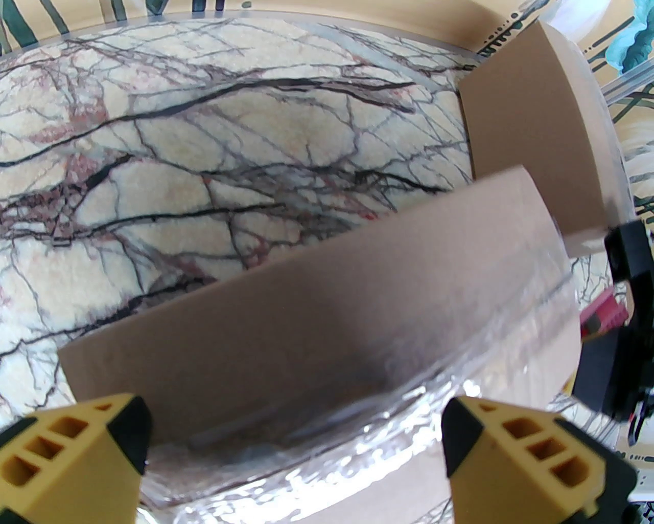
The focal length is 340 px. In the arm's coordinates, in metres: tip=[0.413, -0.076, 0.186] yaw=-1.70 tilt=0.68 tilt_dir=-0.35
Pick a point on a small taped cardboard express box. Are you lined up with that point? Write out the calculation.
Small taped cardboard express box: pixel (328, 326)
Spot straight below the gripper: (266, 391)
Gap right in the image: about 0.022 m
Gap up in the image: about 0.023 m
Image right, in the arm's axes = (cos(yaw), sin(yaw)) = (cos(-1.70), sin(-1.70)) = (-0.129, -0.992)
Image up, in the arm's axes = (-sin(yaw), cos(yaw)) = (0.992, -0.129)
Move = gap right * image right + gap up * image up = 0.022 * (-0.129, -0.992) + 0.023 * (0.992, -0.129) = (0.020, -0.025) m
Goal = tip + move = (0.413, -0.076) + (0.020, -0.025) = (0.433, -0.101) m
Length of the move = sqrt(0.020^2 + (-0.025)^2) = 0.032 m
Lined up (within 0.02 m)? 0.032 >= 0.02, so no
